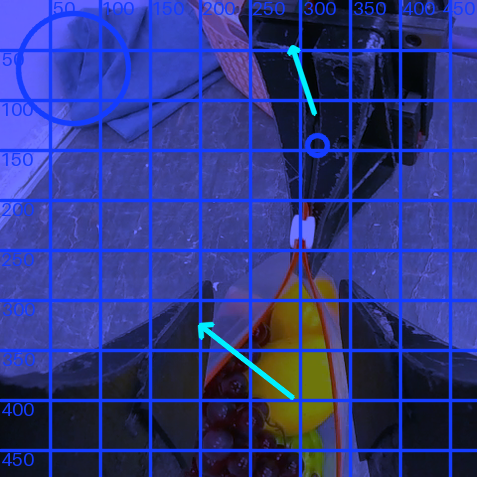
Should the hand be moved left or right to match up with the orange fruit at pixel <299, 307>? right
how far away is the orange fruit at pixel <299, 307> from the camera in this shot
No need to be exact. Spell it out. thirty-one centimetres
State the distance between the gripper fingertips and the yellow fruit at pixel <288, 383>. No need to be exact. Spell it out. fifteen centimetres
